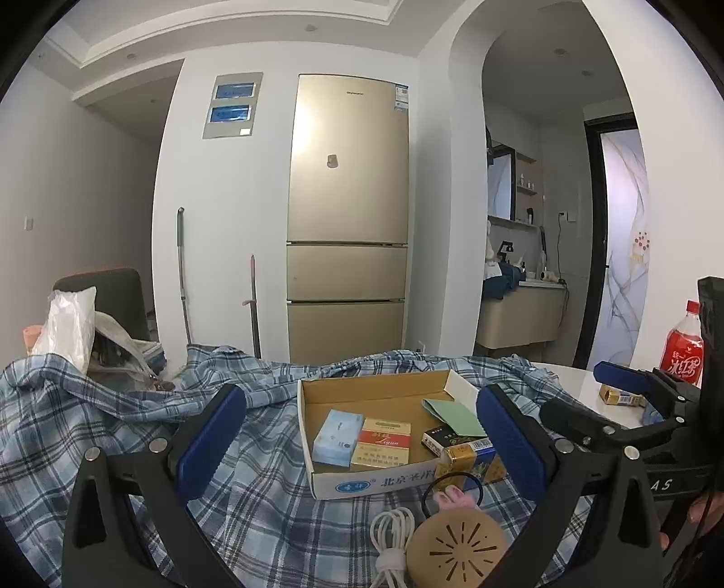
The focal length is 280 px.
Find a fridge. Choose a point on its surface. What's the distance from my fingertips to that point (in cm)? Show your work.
Where the fingertips would meet: pixel (361, 377), depth ≈ 13.1 cm
Fridge: pixel (350, 160), depth ≈ 106.7 cm
Forward = object depth − fingertip depth = 106.7 − 13.1 = 93.6 cm
Right of the fingertips ≈ -4.7 cm
Down from the fingertips ≈ -65.0 cm
Distance = √(forward² + right² + down²) = √(93.6² + (-4.7)² + (-65.0)²) = 114.1 cm
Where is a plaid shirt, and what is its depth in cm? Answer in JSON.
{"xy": [257, 511], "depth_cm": 17.1}
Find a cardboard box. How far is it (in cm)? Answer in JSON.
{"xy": [393, 396], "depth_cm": 40.6}
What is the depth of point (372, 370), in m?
0.457
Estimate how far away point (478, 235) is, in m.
1.360
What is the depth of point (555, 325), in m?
1.625
